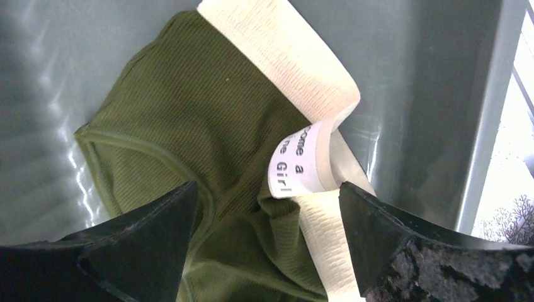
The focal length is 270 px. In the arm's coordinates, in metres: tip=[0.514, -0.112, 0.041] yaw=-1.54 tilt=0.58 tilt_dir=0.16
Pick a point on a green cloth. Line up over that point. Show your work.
Green cloth: at (195, 117)
Where the gripper would land: (267, 185)
Offset right in the image ≈ -0.046 m
Offset up in the image ≈ 0.033 m
Image right, in the arm's axes = (cos(yaw), sin(yaw)) = (cos(-1.54), sin(-1.54)) = (0.031, -1.000)
Image up, in the arm's axes = (-sin(yaw), cos(yaw)) = (1.000, 0.031)
Move = offset right × image right + offset up × image up = -0.046 × (0.031, -1.000) + 0.033 × (1.000, 0.031) = (0.032, 0.047) m
Goal = tip + move = (0.514, -0.112) + (0.032, 0.047) = (0.546, -0.065) m
Distance to move = √(0.032² + 0.047²) = 0.057 m
Lined up to begin with (within 0.02 m)? 0.057 ≥ 0.02, so no
